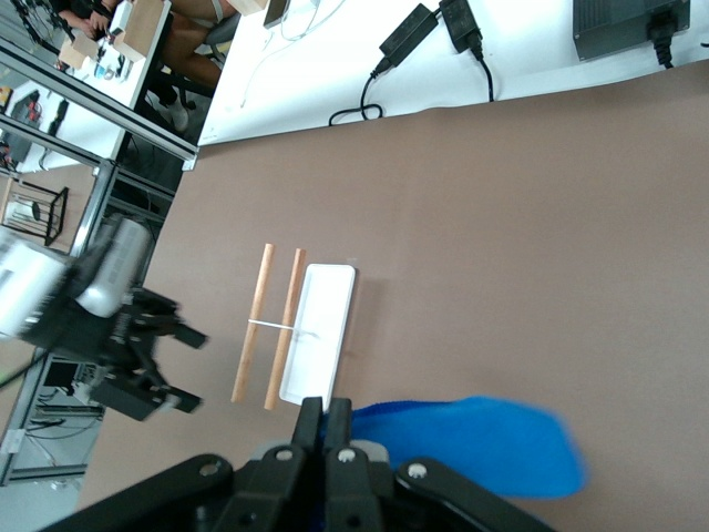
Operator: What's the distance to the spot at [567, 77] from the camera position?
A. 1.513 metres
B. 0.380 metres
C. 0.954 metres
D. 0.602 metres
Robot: D. 0.602 metres
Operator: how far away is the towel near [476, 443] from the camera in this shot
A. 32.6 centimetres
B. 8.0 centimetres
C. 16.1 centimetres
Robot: C. 16.1 centimetres
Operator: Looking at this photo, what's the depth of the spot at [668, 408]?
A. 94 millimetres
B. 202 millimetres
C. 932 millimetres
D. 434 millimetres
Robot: D. 434 millimetres
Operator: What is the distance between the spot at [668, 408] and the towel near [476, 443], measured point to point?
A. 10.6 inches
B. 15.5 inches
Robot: B. 15.5 inches
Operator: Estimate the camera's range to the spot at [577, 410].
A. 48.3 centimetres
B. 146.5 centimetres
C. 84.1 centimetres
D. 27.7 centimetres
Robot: A. 48.3 centimetres
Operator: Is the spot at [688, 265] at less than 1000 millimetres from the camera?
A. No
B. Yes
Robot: B. Yes
